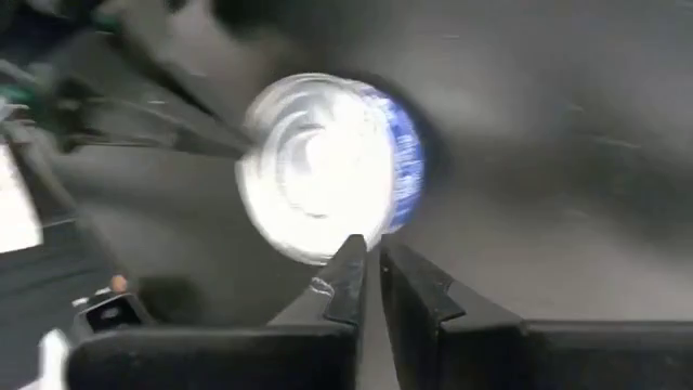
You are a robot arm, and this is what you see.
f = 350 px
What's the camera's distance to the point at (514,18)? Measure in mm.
Its depth is about 136mm.
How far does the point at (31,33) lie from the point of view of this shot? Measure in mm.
Close to 123mm.
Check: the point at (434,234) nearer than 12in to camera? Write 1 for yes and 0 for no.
1
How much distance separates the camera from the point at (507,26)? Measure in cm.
Roughly 14cm.
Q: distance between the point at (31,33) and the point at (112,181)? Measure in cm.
They're about 24cm apart.
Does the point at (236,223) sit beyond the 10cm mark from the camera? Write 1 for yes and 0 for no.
1
